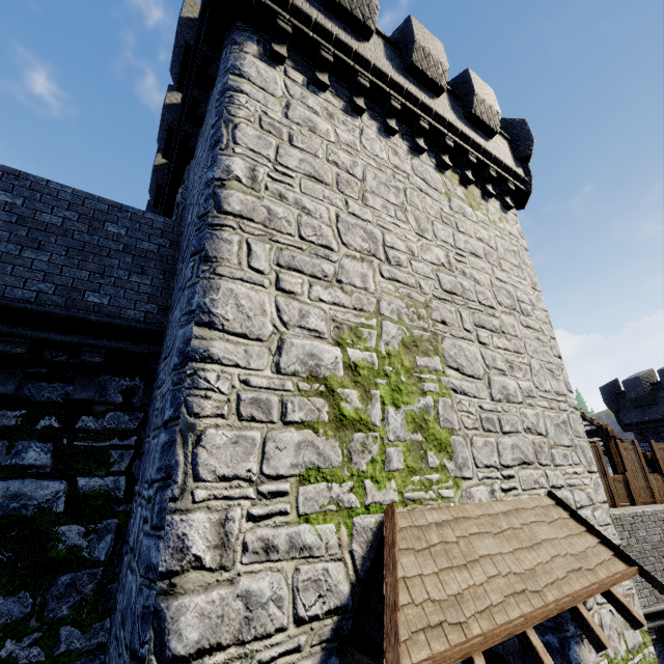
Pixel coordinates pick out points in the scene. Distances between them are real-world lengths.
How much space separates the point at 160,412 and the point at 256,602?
246 centimetres

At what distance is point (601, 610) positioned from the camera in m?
6.25

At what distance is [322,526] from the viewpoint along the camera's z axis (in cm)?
396

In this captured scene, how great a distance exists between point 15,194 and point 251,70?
467cm

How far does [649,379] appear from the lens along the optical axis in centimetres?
2127

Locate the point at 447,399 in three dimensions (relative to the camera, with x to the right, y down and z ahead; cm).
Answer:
(208, 122, 596)

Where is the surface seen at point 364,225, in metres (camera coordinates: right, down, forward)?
(0.63, -2.05, 6.41)

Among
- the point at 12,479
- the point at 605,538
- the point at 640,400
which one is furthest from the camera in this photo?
the point at 640,400

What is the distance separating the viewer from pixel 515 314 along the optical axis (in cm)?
852

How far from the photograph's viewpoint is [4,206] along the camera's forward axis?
547cm

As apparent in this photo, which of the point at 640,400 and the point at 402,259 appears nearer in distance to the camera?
the point at 402,259

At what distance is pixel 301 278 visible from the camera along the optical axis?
16.7 ft

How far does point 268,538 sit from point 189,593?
84cm

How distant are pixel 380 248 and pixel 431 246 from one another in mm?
1681

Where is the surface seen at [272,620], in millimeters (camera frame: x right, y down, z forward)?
(-602, 2917, 3352)

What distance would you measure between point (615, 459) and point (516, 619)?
42.5ft

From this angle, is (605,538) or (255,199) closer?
(255,199)

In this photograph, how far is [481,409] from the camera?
641 centimetres

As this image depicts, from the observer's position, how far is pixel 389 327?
580 centimetres

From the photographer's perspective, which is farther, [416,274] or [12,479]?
[416,274]

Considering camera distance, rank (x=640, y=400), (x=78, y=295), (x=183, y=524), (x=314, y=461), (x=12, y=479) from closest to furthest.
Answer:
(x=183, y=524)
(x=314, y=461)
(x=12, y=479)
(x=78, y=295)
(x=640, y=400)

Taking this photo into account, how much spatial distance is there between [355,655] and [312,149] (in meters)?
7.41

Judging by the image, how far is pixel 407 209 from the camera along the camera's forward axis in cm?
746
